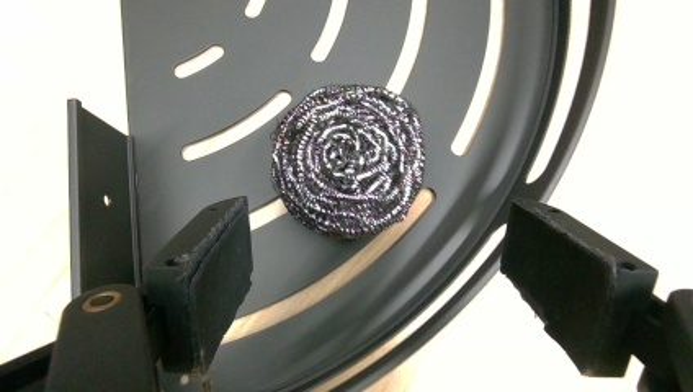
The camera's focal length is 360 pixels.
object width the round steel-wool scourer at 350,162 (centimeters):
5.4
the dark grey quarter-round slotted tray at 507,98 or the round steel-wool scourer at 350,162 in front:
round steel-wool scourer
